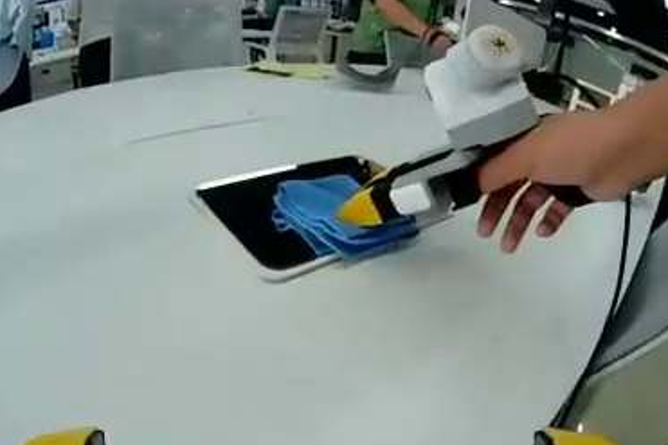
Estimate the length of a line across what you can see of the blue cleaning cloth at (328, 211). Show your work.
Actual size ≈ 11.8 cm
Edges: (281, 182), (387, 249)
Size in the image = sqrt((387 - 281)^2 + (249 - 182)^2) = 125 px
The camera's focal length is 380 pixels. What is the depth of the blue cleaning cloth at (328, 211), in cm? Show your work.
Depth = focal length * actual size / size in the image = 380 * 11.8 / 125 = 35.9 cm
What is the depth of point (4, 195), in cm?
37.8
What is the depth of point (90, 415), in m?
0.183
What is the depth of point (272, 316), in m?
0.260
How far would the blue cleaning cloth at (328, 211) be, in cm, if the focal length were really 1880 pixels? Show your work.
Depth = focal length * actual size / size in the image = 1880 * 11.8 / 125 = 177.5 cm
